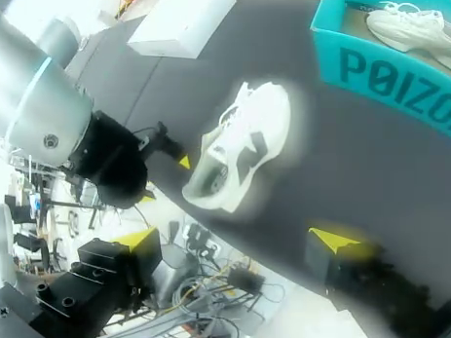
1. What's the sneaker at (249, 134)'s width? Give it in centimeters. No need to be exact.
~11 centimeters.
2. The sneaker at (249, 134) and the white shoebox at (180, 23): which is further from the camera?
The white shoebox.
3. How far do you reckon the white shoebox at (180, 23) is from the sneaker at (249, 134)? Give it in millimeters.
~465 millimeters.
